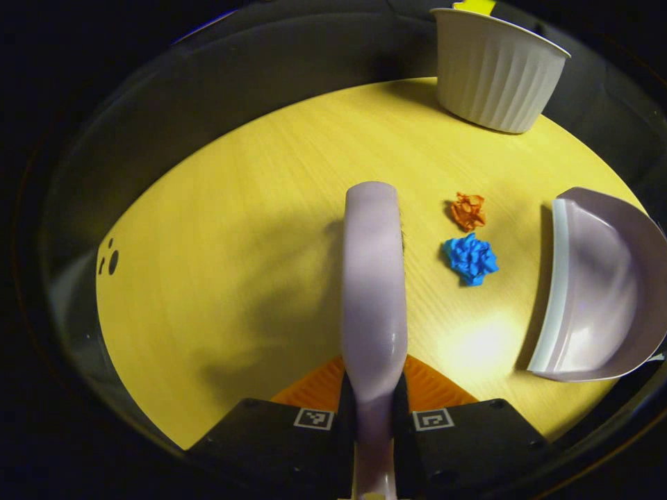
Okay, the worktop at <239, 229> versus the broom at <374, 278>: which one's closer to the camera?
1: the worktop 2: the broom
2

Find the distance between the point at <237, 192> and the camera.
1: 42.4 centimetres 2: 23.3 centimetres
2

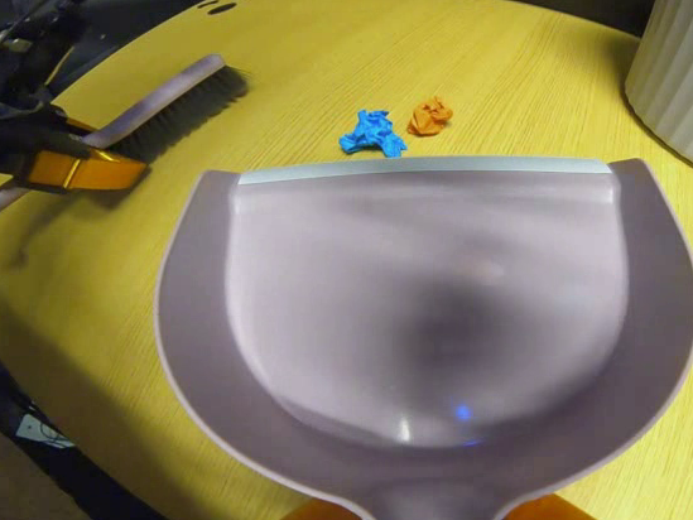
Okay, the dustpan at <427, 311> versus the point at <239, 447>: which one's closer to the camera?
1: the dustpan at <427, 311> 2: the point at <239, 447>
2

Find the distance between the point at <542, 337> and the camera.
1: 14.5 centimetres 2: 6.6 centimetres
1

